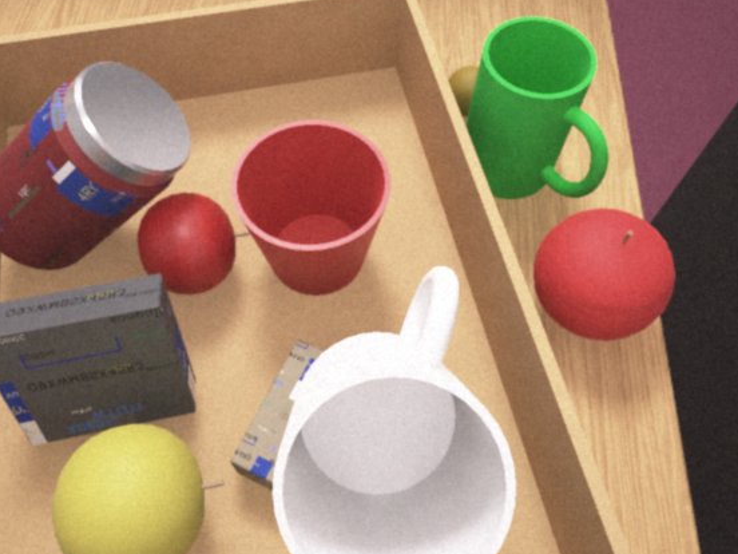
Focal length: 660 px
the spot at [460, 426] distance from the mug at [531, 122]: 18.3 centimeters
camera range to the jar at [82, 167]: 32.5 centimeters
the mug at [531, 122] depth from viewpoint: 38.5 centimeters
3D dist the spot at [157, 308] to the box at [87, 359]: 4.7 centimeters
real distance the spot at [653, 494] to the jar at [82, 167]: 34.3 centimeters
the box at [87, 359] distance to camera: 32.5 centimeters
